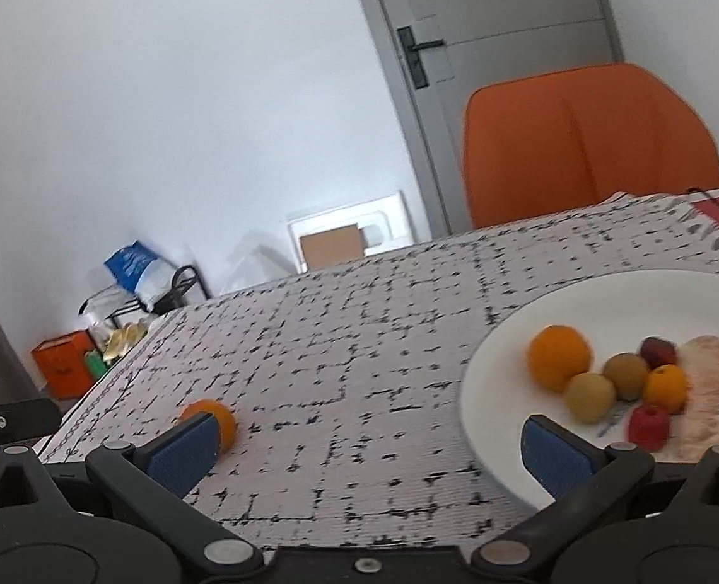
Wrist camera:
- camera range to the white plate @ <595, 305> (centimeters): 27.3
- pixel <227, 72> camera range (centimeters): 162.2
- camera depth of pixel <511, 485> (centimeters): 16.6
- estimated depth of pixel <280, 407> (centimeters): 33.0
- pixel <77, 17>-pixel <280, 365> closer to camera: pixel <280, 365>
- pixel <359, 147> camera range (centimeters): 168.6
